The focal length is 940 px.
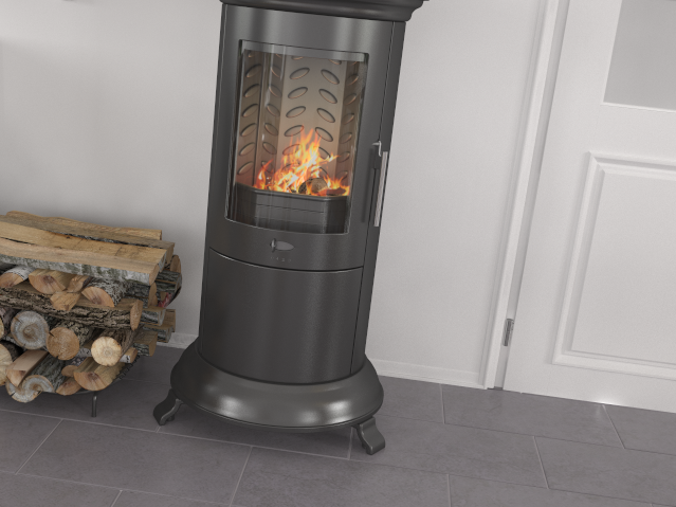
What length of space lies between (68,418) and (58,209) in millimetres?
775

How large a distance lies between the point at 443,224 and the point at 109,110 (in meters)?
1.07

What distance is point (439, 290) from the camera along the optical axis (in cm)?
289

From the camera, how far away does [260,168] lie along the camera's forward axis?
2239mm

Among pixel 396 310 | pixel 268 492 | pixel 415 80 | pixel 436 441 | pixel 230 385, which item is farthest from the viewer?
pixel 396 310

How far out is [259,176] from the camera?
224 cm

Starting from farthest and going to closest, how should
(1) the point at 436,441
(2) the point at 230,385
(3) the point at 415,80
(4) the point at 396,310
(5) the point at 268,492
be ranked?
(4) the point at 396,310
(3) the point at 415,80
(1) the point at 436,441
(2) the point at 230,385
(5) the point at 268,492

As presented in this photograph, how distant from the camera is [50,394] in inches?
96.9

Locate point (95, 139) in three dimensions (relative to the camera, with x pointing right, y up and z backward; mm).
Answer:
(-742, 350, -2855)

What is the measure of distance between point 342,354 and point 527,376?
0.80 m

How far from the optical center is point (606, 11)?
8.73 ft

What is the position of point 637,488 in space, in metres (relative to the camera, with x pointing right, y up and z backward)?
(0.77, -0.60, -2.42)

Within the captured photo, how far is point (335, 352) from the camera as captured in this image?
2.40m

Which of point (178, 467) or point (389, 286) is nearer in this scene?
point (178, 467)

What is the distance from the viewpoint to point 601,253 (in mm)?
2827

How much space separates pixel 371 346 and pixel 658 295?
34.5 inches

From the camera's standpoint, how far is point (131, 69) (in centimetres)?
279

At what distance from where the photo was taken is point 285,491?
2194 millimetres

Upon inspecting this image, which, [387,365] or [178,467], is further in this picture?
[387,365]

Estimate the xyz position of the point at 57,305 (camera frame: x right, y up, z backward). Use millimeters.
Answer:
(-690, -128, -2282)

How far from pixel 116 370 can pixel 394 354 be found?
2.94ft

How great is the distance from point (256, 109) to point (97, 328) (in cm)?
75
